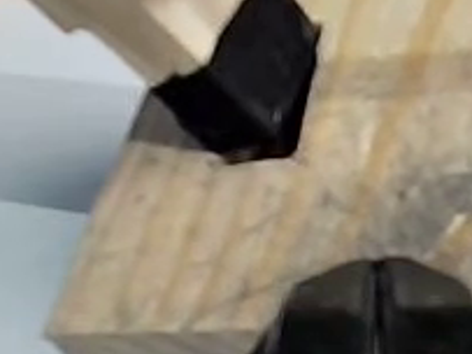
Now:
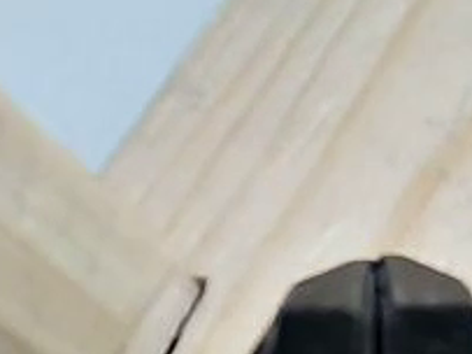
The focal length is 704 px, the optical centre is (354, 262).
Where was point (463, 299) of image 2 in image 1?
on the gripper
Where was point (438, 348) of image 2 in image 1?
on the gripper
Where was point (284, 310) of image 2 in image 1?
on the gripper
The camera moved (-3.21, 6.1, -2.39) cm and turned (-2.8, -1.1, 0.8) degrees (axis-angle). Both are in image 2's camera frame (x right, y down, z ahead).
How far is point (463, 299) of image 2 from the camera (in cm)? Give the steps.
Same point in image 1: it moves with the camera, so can't triangulate
Depth by eye ≈ 7.8 cm
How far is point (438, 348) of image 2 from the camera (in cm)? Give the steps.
Same point in image 1: it moves with the camera, so can't triangulate
Depth by eye ≈ 7.1 cm
